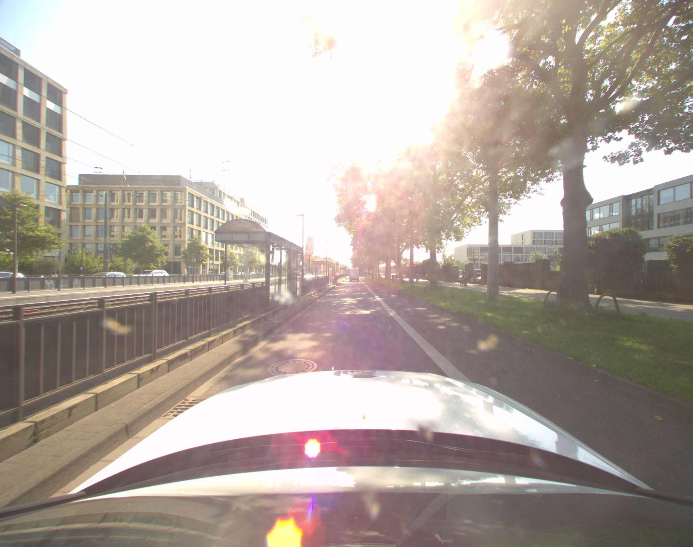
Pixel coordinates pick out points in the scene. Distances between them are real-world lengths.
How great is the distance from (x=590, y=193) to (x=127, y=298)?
841 inches

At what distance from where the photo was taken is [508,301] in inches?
471

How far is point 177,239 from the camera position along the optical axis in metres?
54.8

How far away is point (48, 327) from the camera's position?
5.13m

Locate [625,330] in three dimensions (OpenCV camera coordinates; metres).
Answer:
(6.11, 1.30, 5.77)

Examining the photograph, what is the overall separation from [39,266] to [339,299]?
42.4 metres

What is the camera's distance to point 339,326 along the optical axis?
7.37m

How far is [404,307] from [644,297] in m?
13.5

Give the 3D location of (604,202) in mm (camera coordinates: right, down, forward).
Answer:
(50421, -13753, 51727)

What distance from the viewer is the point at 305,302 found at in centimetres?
1252

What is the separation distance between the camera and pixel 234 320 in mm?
5828

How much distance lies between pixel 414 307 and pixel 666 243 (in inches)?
517

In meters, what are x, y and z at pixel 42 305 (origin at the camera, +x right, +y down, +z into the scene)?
(-13.38, 1.42, 11.24)

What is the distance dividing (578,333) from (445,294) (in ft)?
31.8

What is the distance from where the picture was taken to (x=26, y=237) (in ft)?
74.0

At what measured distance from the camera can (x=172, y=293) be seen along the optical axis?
18.2 metres

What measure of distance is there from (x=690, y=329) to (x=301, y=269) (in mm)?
13230

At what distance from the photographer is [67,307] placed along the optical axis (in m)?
11.4

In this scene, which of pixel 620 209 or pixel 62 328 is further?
pixel 620 209

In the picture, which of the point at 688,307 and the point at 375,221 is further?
the point at 375,221

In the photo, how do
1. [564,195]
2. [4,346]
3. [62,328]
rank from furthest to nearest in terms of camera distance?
[564,195] → [62,328] → [4,346]

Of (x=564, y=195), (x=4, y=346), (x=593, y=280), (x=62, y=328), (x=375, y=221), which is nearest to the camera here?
(x=4, y=346)

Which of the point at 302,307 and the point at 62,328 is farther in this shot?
the point at 302,307
